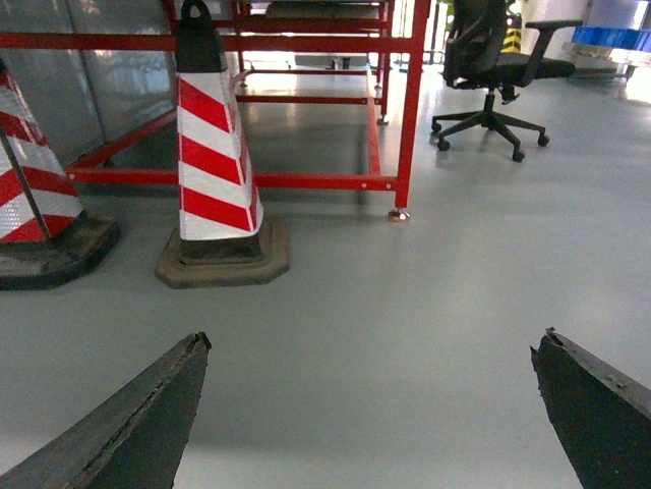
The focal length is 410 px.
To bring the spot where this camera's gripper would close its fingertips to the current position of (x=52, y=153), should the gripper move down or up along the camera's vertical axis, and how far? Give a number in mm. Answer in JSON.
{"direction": "up", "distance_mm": 304}

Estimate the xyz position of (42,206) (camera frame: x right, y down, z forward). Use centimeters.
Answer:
(-76.4, -12.7, 107.2)

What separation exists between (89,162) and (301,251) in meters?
0.944

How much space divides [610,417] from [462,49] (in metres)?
2.170

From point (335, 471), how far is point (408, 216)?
93.4 centimetres

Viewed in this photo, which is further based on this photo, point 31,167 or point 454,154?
point 454,154

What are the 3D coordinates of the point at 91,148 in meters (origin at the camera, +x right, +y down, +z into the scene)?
(-1.047, -0.462, 1.768)

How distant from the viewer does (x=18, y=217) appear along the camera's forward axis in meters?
1.057

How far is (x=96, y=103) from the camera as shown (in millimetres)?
1788

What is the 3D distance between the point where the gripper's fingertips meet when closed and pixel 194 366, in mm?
42

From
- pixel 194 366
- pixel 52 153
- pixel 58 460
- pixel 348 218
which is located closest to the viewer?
pixel 58 460

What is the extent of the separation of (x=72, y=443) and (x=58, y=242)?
1275 millimetres

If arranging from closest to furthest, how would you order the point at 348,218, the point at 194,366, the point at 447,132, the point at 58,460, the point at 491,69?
the point at 58,460
the point at 194,366
the point at 348,218
the point at 491,69
the point at 447,132

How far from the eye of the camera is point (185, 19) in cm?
92.2

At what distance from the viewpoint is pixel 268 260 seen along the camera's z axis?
1.150 m

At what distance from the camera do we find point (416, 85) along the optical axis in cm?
118.2

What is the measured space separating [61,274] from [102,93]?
112.1 cm

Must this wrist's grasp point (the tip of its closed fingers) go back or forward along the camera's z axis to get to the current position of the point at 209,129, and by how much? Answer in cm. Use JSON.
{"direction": "forward", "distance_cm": 89.2}

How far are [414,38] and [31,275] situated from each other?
119.3 centimetres

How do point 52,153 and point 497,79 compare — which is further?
point 497,79

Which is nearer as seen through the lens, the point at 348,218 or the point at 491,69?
the point at 348,218

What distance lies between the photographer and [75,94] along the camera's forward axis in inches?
65.24

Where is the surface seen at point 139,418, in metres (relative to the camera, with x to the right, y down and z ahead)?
(-0.035, 0.030, 0.075)

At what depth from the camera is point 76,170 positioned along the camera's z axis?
1428 millimetres

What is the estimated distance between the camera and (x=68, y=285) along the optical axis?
43.12 inches

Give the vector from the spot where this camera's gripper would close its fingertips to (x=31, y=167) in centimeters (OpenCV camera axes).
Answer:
(-78.2, -24.6, 94.4)

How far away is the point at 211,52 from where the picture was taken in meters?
0.930
